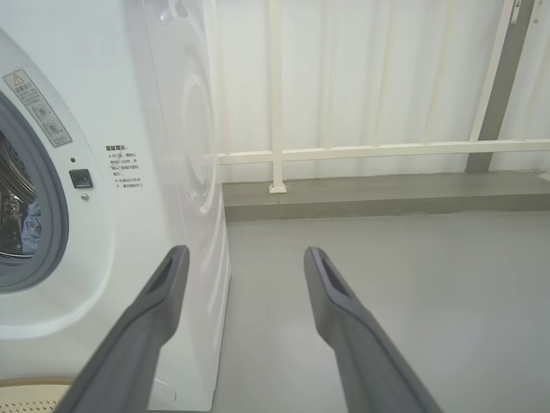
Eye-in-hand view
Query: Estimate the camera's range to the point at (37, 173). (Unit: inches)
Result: It's roughly 11.9in from the lens.
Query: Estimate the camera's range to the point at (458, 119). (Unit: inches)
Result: It's roughly 50.7in from the lens.
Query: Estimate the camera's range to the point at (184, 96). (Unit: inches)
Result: It's roughly 15.4in from the lens.
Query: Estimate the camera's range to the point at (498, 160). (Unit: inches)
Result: It's roughly 56.4in from the lens.
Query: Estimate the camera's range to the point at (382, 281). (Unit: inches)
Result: It's roughly 34.4in from the lens.
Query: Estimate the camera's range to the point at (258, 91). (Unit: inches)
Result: It's roughly 46.8in from the lens.
